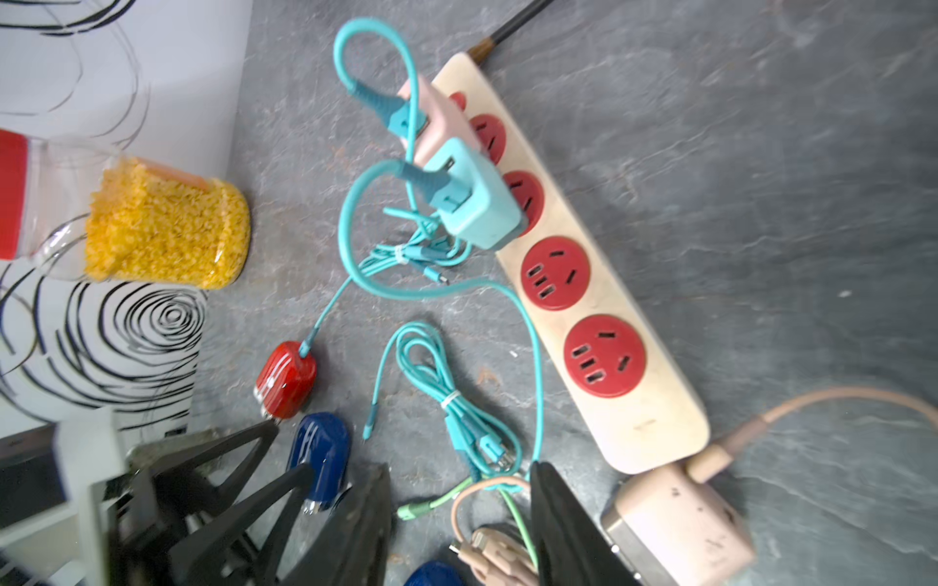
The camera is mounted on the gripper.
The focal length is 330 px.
Input: Which edge of the image, left or right, should be trimmed inward to remove the strip at pixel (654,422) while keeping the green lead at pixel (432,502)?
Output: right
Input: If the arm picks up objects in order from the right of the image to the left, which does it grab first, the strip at pixel (654,422) or the beige lead at pixel (488,553)?
Output: the strip
Input: Moving your eyes downward from the top of the picture, which do you hit first: the strip at pixel (654,422) or the beige lead at pixel (488,553)?
Output: the strip
